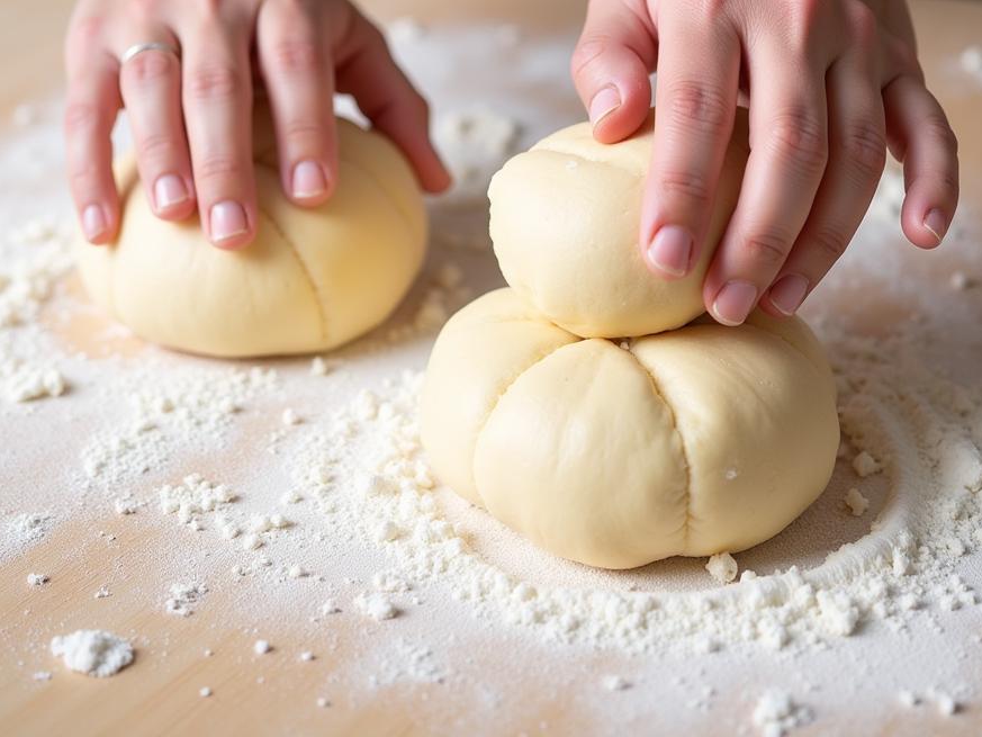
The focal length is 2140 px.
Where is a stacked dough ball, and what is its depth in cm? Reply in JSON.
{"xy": [621, 378], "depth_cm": 65.5}
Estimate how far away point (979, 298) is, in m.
0.785
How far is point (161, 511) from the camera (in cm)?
67.4
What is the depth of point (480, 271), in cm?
81.1
